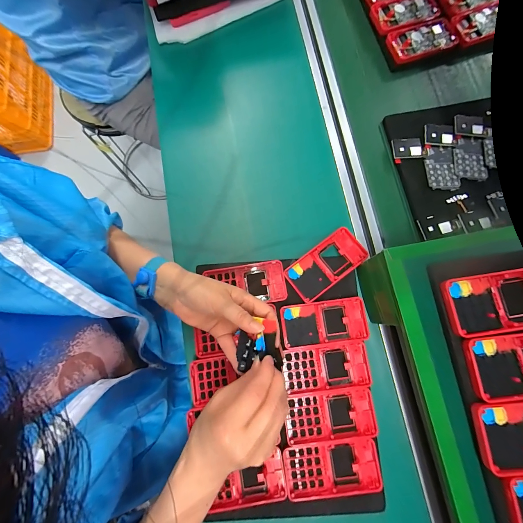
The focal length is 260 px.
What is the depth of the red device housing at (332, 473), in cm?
34.5
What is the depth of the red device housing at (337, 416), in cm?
35.3
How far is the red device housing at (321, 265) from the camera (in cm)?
39.2
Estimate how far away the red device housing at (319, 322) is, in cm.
37.9
